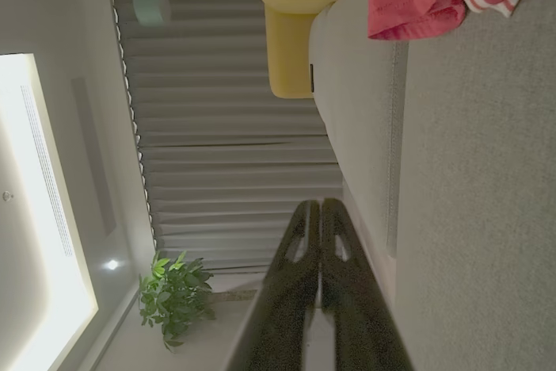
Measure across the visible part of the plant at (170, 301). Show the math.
True size ≈ 59.8 cm
Edges: (140, 303), (208, 299)
Size in the image = √((208 - 140)² + (303 - 299)²) = 68 px
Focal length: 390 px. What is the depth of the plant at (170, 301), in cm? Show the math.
Distance = focal length × true size / size in the image = 390 × 59.8 / 68 = 343.0 cm
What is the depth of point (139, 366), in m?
3.142
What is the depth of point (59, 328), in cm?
301.3
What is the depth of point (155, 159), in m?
3.980
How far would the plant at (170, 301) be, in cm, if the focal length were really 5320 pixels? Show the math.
Distance = focal length × true size / size in the image = 5320 × 59.8 / 68 = 4678.5 cm
